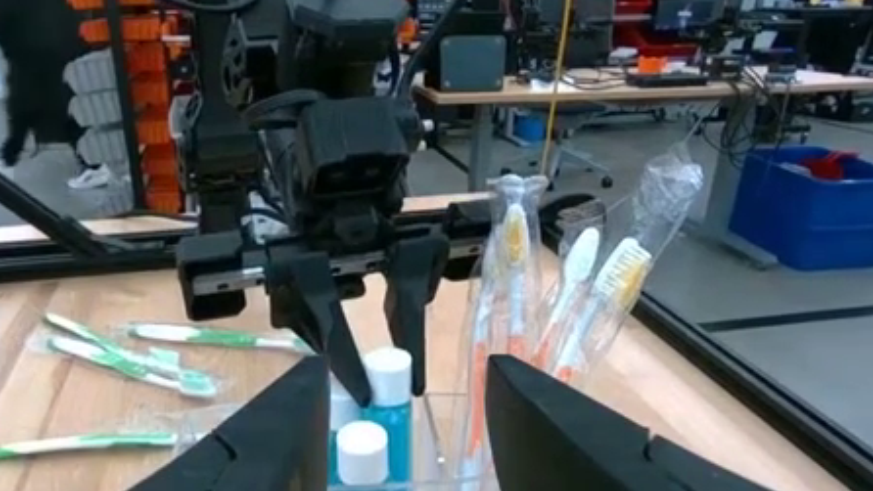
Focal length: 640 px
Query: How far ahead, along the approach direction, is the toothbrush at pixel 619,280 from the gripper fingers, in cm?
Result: 17.4 cm
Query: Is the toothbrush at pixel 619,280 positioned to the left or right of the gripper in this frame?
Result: right
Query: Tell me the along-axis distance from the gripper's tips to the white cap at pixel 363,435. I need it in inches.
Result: 5.6 in
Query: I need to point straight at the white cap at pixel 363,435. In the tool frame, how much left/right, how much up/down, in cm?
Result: left by 0.4 cm, down by 11.2 cm
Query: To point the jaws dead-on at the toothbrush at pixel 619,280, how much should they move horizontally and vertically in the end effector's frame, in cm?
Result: right by 11.3 cm, down by 5.0 cm
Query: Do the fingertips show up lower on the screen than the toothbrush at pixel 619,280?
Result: yes
